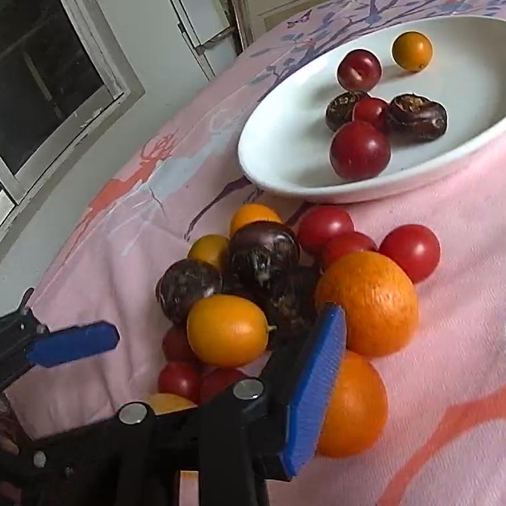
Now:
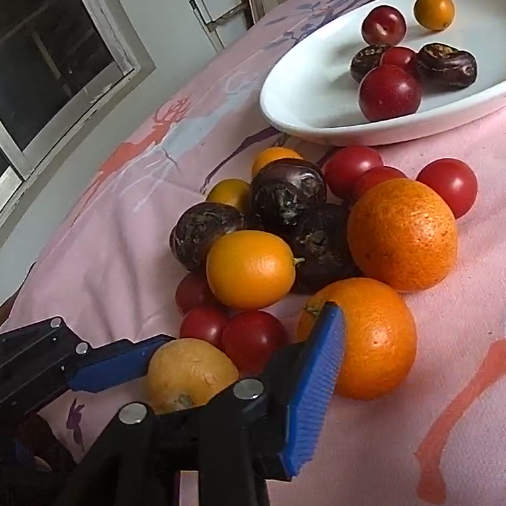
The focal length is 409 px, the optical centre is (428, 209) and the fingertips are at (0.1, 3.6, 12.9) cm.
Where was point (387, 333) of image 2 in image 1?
[354, 392]
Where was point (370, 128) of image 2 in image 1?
[340, 190]
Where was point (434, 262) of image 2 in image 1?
[394, 334]
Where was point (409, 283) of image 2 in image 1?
[372, 353]
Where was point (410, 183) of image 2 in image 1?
[372, 256]
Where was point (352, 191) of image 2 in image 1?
[322, 254]
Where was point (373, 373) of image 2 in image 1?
[341, 428]
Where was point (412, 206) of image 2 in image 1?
[373, 284]
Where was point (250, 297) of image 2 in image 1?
[228, 356]
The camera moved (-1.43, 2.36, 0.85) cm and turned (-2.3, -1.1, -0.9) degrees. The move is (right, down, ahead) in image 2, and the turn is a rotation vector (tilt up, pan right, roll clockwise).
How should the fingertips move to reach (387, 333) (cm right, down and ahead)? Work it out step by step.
In image 1: (354, 392)
Lens distortion: too large to triangulate
Depth: about 13.0 cm
Right of the camera: about -1.3 cm
Down from the camera: about 4.1 cm
From the fingertips = (right, down, depth) - fingertips = (-1.3, 4.1, 13.0) - (0.1, 3.6, 12.9) = (-1.4, 0.5, 0.1) cm
Would the fingertips close on that exact spot? yes
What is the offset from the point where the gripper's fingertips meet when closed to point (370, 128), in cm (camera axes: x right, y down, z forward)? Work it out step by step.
In image 1: (340, 190)
Lens distortion: small
Without the rotation = (340, 190) rotated by (2.3, 1.1, 0.9) degrees = (348, 172)
Shift in y = 172 - 128 = 44 px
Pixels from centre = 172 - 209 = -37 px
Depth = (focal length * move down - pixels from centre * move ahead) / shift = (409 * 2.36 - (-37) * 0.85) / 44 = (965.24 - (-31.45)) / 44 = 996.69 / 44 = 22.7 cm
Right of the camera = (x - centre x) * depth / focal length = (370 - 428) * 22.7 / 409 = -3.2 cm
Down from the camera = (y - centre y) * depth / focal length = (128 - 209) * 22.7 / 409 = -4.5 cm
From the fingertips = (right, down, depth) - fingertips = (-3.2, -4.5, 22.7) - (0.1, 3.6, 12.9) = (-3.3, -8.1, 9.8) cm
Would the fingertips close on that exact spot? no
